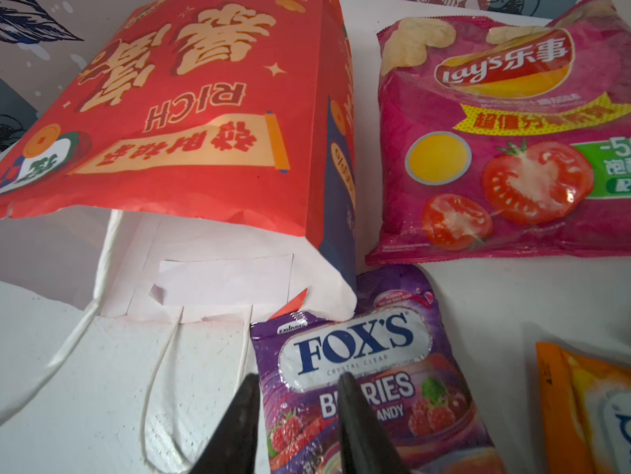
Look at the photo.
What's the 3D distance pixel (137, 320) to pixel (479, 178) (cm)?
28.4

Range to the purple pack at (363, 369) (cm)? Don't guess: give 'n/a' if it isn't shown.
15.9

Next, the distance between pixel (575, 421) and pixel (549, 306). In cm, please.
6.7

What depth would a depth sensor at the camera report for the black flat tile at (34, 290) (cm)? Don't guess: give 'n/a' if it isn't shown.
n/a

